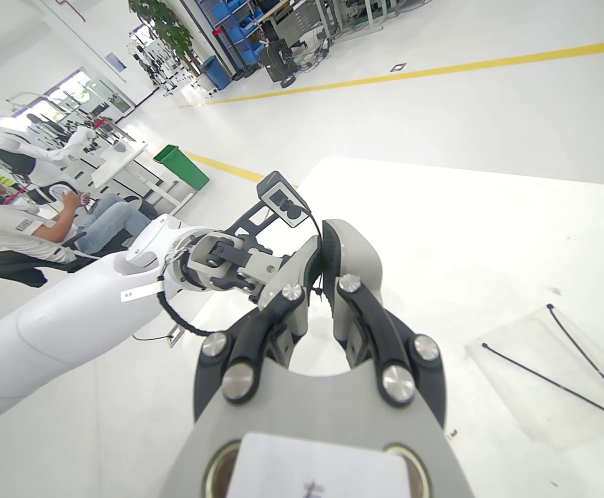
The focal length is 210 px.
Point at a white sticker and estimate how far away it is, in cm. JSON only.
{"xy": [273, 466], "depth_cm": 4.4}
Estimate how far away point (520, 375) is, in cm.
23.1
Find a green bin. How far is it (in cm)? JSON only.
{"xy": [171, 156], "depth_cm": 217.8}
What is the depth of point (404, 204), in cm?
41.1
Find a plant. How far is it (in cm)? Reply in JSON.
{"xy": [156, 14], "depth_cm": 387.6}
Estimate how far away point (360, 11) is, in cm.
312.5
